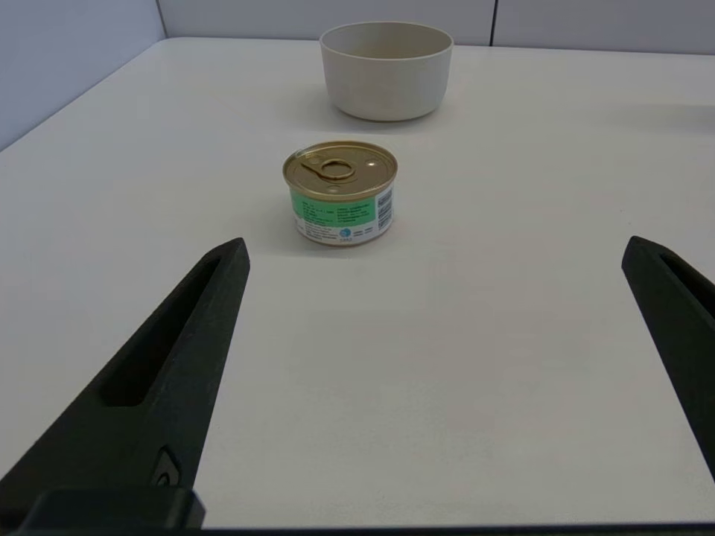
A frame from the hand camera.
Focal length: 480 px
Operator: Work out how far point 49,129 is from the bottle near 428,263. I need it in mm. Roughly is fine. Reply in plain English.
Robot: No bottle in view, so I can't say.
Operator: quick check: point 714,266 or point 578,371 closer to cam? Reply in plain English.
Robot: Point 578,371, I think.
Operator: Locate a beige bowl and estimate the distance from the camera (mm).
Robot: 386,70, 374 mm
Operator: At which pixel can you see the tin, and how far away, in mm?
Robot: 340,192, 275 mm
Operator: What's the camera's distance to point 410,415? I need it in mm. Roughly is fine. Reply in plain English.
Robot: Maybe 204 mm.
